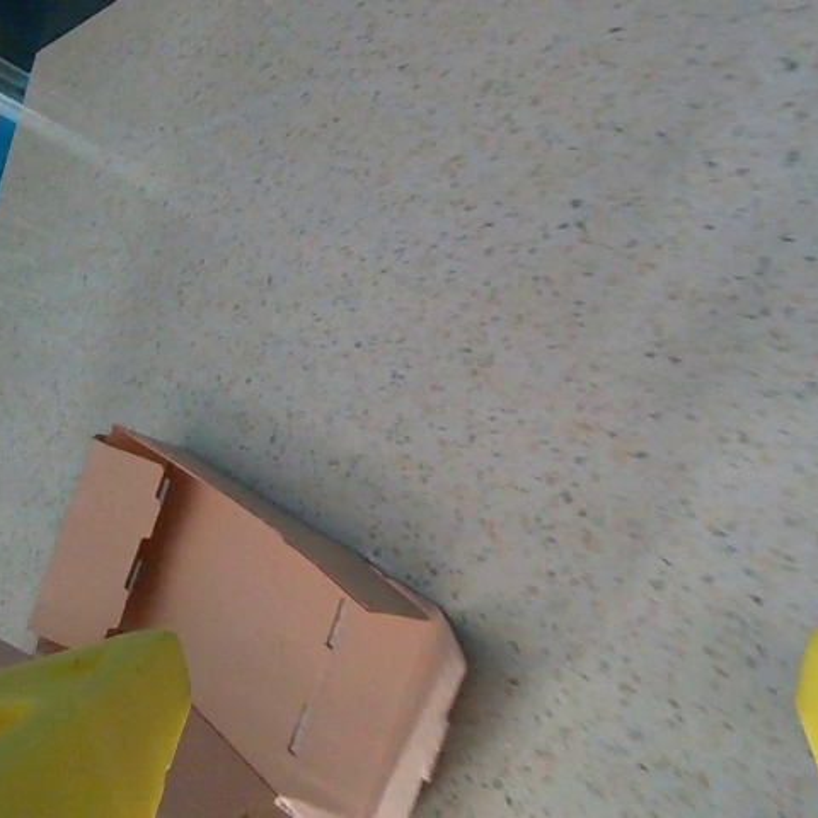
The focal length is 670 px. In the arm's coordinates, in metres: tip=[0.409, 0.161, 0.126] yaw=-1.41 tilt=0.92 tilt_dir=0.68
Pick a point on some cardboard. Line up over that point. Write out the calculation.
Cardboard: pixel (328, 672)
Where the gripper would land: (713, 642)
Offset right in the picture ~ -0.150 m
Offset up in the picture ~ -0.012 m
Picture right, in the arm's axes = (cos(yaw), sin(yaw)) = (cos(-1.41), sin(-1.41)) = (0.160, -0.987)
Picture up, in the arm's axes = (-sin(yaw), cos(yaw)) = (0.987, 0.160)
Move = offset right * picture right + offset up * picture up = -0.150 * (0.160, -0.987) + (-0.012) * (0.987, 0.160) = (-0.036, 0.146) m
Target = tip + move = (0.409, 0.161) + (-0.036, 0.146) = (0.373, 0.307) m
Length of the move = sqrt((-0.036)**2 + 0.146**2) = 0.150 m
Lined up already (within 0.02 m)? 0.150 >= 0.02, so no
